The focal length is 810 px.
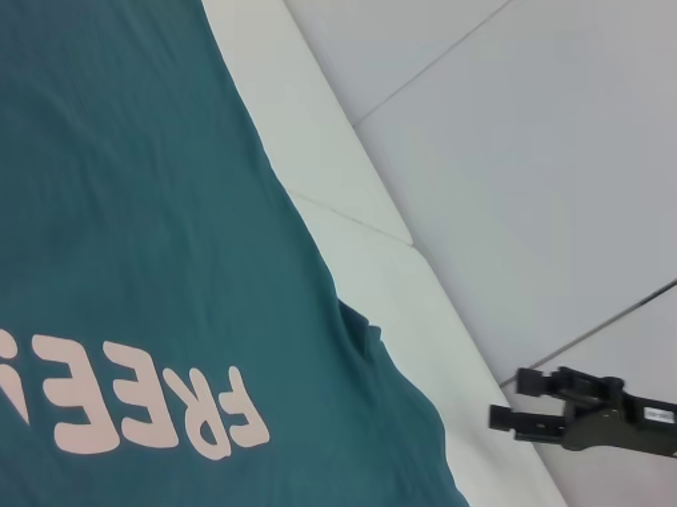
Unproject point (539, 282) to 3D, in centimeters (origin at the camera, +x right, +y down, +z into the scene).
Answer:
(21.1, 3.1, 86.7)

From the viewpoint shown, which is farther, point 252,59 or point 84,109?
point 252,59

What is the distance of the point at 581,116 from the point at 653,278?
18.3 cm

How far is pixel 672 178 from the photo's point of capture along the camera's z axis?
81.0cm

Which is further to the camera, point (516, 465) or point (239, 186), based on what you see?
point (516, 465)

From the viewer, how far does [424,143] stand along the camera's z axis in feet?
3.125

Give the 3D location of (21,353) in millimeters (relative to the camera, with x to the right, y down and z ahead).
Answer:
(-126, 40, 320)

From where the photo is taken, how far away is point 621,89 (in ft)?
2.760

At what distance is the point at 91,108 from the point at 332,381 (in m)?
0.231

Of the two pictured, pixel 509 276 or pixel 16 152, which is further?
pixel 509 276

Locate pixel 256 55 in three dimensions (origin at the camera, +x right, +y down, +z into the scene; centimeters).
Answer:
(-8.4, -20.3, 83.8)

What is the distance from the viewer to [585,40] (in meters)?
0.863

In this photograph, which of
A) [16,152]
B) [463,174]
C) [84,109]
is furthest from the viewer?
[463,174]

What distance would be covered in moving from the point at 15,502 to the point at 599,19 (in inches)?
30.16

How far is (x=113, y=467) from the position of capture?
12.79 inches

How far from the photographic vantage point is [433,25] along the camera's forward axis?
0.956 meters

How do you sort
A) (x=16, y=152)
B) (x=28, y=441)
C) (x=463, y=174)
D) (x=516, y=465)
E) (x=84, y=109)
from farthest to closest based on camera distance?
(x=463, y=174) > (x=516, y=465) > (x=84, y=109) > (x=16, y=152) > (x=28, y=441)

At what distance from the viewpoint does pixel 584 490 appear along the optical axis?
82.1 cm

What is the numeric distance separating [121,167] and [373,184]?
0.490m

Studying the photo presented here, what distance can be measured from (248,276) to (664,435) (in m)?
0.333

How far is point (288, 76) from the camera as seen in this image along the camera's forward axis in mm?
887

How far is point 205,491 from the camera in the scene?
0.365 m

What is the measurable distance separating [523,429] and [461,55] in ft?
1.501
